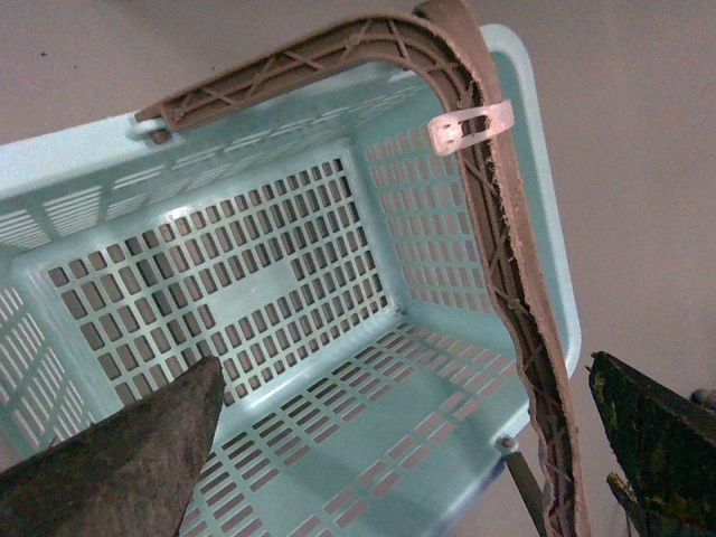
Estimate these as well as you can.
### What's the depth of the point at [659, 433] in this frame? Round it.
8 centimeters.

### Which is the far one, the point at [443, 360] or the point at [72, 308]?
The point at [443, 360].

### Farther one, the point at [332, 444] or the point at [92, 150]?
The point at [332, 444].

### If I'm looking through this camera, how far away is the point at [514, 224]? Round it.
13 centimeters.

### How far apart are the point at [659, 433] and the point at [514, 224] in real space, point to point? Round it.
7 centimeters.

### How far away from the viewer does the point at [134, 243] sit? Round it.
35 centimeters.

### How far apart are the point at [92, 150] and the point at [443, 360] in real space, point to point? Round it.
32 centimeters.

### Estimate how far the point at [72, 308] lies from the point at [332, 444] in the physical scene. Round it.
22 centimeters.

